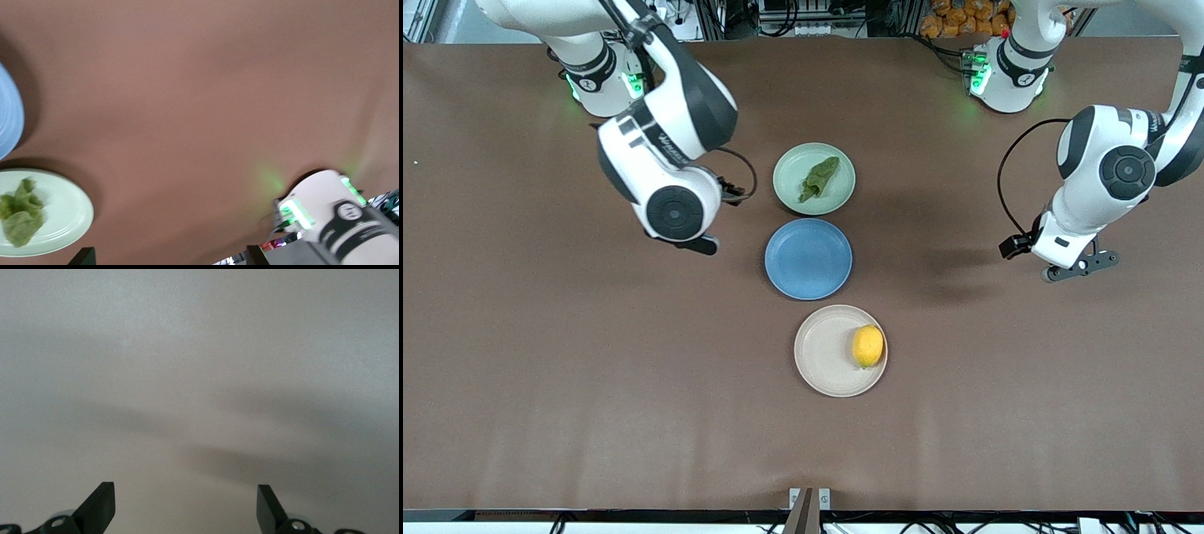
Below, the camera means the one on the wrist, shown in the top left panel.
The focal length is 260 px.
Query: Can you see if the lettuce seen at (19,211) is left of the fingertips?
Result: Yes.
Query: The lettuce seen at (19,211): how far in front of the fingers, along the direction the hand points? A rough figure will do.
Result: 0.22 meters from the fingertips.
